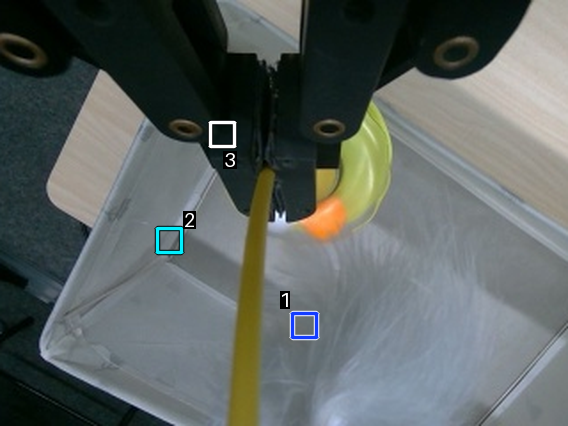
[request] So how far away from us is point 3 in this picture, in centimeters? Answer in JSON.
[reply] {"answer_cm": 8.2}
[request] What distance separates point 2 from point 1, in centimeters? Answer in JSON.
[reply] {"answer_cm": 18.9}
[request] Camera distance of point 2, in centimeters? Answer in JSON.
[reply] {"answer_cm": 46.0}
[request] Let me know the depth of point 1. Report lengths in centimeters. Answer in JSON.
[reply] {"answer_cm": 46.6}
